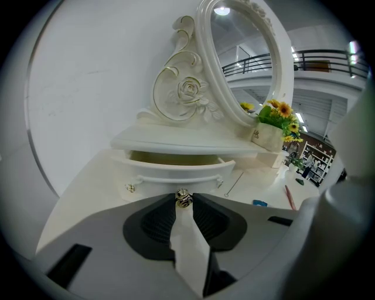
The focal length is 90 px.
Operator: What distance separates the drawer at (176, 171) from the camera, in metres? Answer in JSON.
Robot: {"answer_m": 0.100}
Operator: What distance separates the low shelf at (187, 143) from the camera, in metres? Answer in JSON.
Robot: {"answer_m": 0.118}
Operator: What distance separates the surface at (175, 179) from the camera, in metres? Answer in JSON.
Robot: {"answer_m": 0.104}
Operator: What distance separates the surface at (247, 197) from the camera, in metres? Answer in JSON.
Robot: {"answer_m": 0.156}
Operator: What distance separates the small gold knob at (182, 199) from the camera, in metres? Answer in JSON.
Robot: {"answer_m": 0.104}
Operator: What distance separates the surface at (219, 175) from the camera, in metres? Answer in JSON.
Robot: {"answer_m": 0.121}
